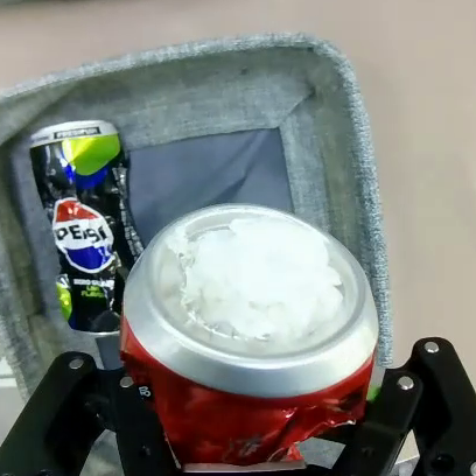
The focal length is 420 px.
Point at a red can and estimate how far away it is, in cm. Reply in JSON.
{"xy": [236, 400], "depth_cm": 8.8}
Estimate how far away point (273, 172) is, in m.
0.29
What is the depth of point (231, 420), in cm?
8.8
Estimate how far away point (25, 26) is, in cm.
26.7
